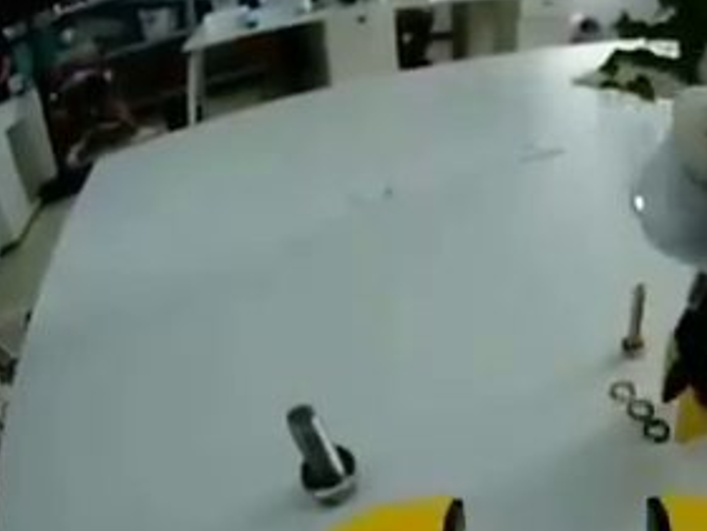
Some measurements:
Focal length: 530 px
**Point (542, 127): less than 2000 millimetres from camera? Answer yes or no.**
Yes.

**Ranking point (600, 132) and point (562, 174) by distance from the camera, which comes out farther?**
point (600, 132)

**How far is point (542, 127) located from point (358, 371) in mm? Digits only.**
548

